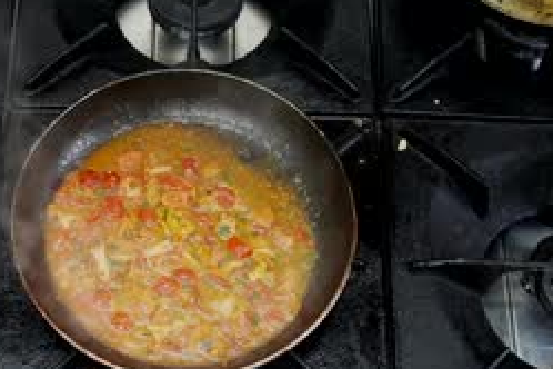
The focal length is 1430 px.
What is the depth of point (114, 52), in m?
1.143
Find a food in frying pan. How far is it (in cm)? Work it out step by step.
Location: (178, 245)
Opposite edges: (47, 212), (307, 281)
Apparent span = sqrt((307 - 47)**2 + (281 - 212)**2) = 269 px
True span ~ 20.3 cm
Distance = focal length * true span / apparent span = 1430 * 20.3 / 269 = 107.9 cm
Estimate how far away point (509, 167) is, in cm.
110.8
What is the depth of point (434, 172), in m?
1.098
